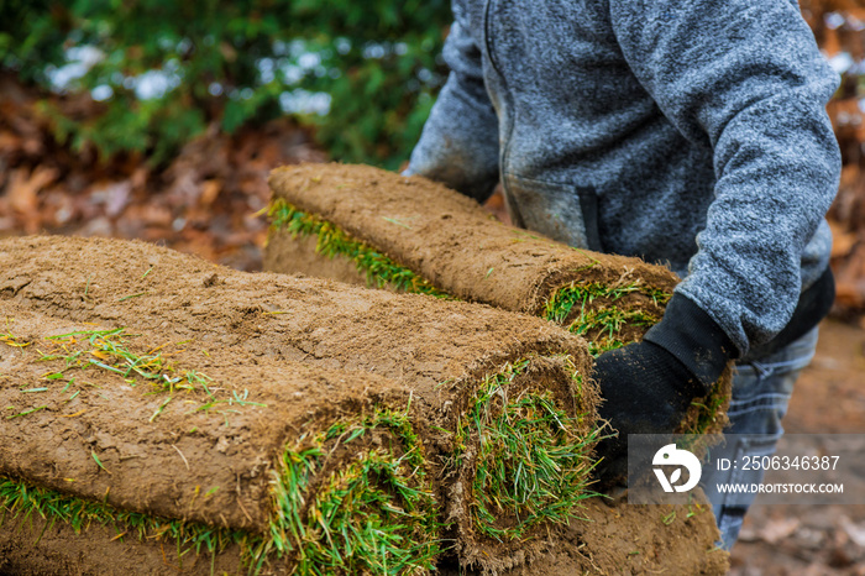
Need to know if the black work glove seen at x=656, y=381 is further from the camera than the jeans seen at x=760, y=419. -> no
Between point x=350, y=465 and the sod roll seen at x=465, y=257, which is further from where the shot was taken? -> the sod roll seen at x=465, y=257
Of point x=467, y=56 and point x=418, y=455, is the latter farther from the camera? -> no
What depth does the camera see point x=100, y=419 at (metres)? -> approx. 0.832m
